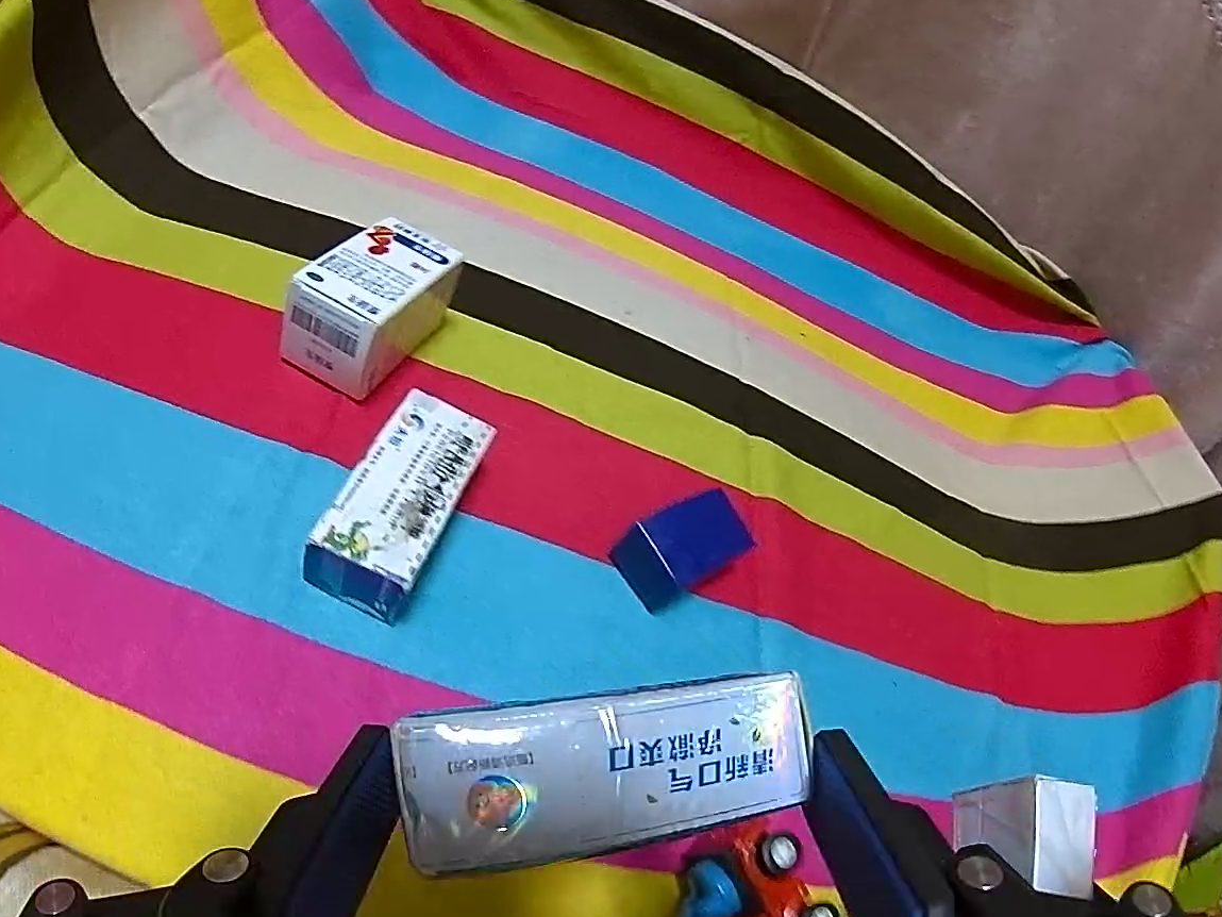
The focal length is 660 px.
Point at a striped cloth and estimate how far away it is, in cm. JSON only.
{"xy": [82, 505], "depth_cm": 16.2}
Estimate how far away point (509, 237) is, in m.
0.340
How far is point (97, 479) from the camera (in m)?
0.169
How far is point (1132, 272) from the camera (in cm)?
44.2
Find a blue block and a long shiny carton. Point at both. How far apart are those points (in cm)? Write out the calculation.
Blue block: at (681, 545), depth: about 22.7 cm
Long shiny carton: at (601, 784), depth: about 9.5 cm
Difference in the image plane: about 4.7 cm
Depth difference = 22.7 - 9.5 = 13.2 cm
Straight-line distance = sqrt(difference in the image plane^2 + depth difference^2) = sqrt(4.7^2 + 13.2^2) = 14.0 cm
